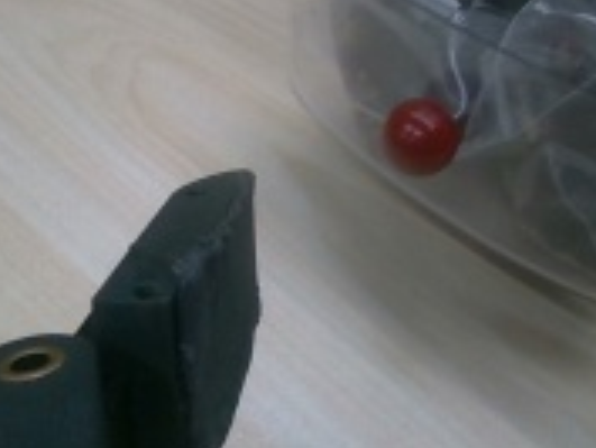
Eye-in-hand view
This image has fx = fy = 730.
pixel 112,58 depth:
0.263 m
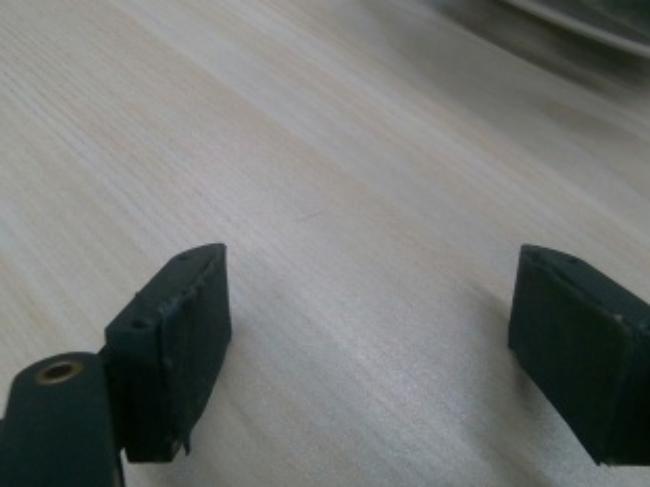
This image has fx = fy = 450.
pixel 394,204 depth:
0.123 m
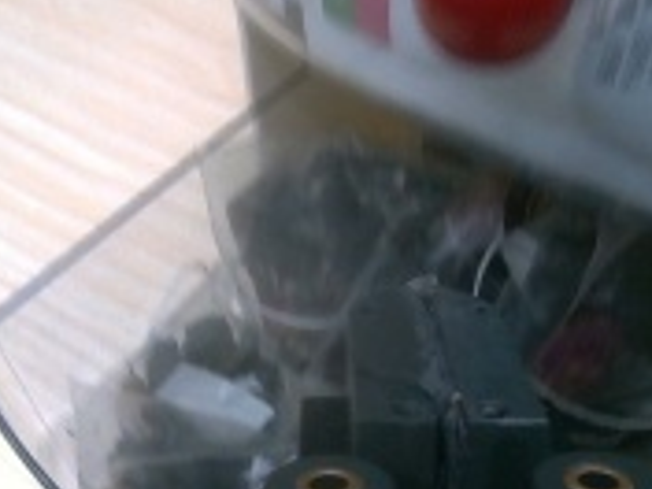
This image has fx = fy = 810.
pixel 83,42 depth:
0.324 m
